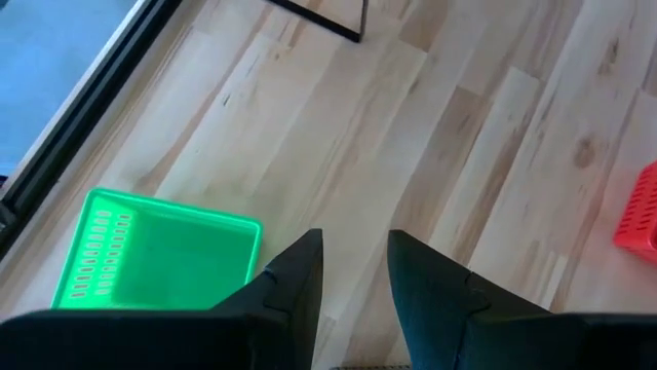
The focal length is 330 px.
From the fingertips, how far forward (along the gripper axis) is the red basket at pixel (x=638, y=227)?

174 mm.

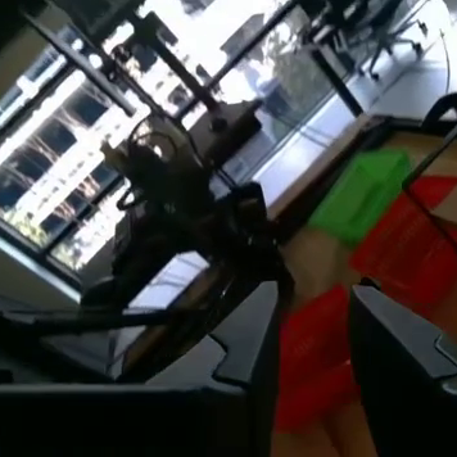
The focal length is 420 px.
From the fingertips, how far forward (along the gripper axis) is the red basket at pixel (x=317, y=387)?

244 mm.

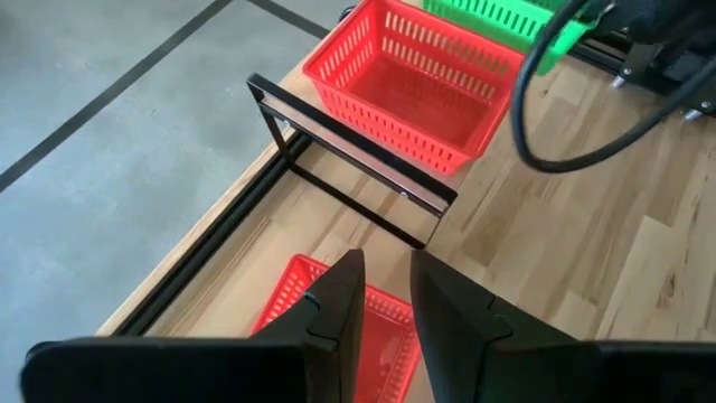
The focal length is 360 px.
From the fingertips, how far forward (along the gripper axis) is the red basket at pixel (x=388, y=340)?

218 mm.

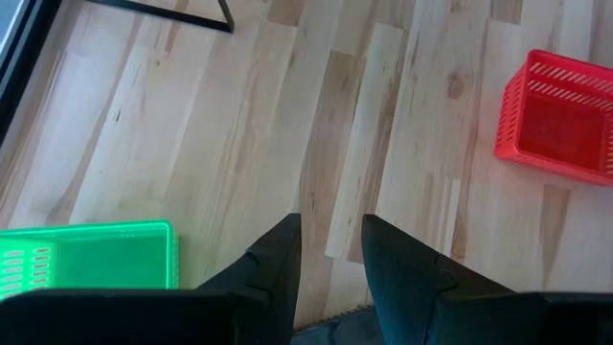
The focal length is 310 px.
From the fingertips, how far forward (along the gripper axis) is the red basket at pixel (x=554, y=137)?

247 mm.

